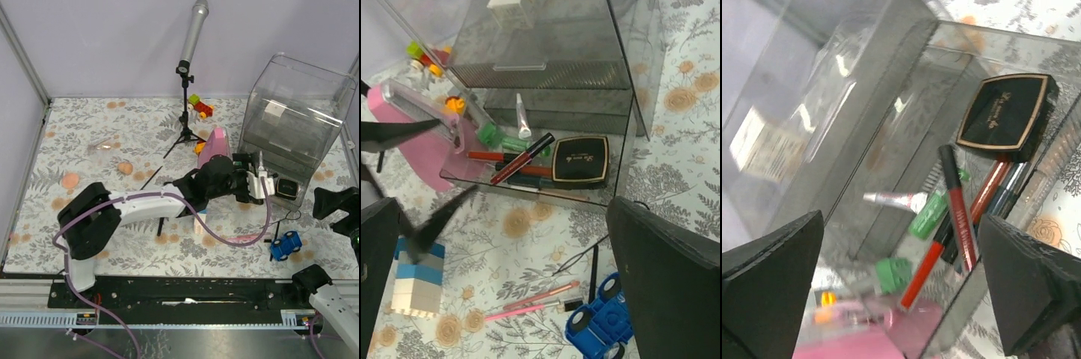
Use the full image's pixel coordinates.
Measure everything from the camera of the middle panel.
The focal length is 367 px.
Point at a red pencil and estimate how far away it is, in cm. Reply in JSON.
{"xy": [524, 158], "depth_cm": 45.8}
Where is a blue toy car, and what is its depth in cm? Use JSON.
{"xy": [599, 325], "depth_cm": 37.9}
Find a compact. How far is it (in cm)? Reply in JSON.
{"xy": [580, 158], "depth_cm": 42.9}
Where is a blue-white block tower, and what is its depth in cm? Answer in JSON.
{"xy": [415, 275], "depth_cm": 48.3}
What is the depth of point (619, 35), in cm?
33.1
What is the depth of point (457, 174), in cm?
53.1
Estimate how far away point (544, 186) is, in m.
0.452
